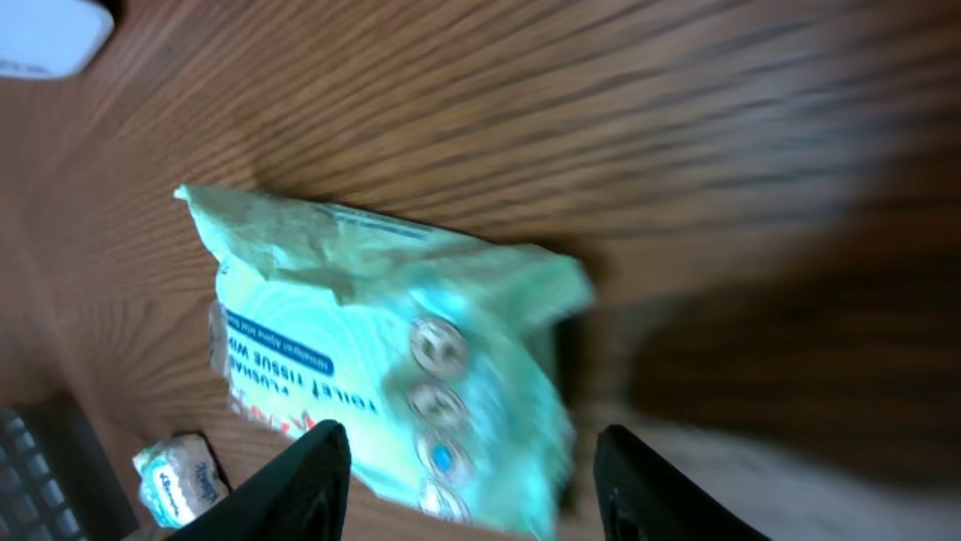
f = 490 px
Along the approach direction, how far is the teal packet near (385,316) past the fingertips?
2.1 cm

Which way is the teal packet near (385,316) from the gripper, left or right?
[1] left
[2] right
1

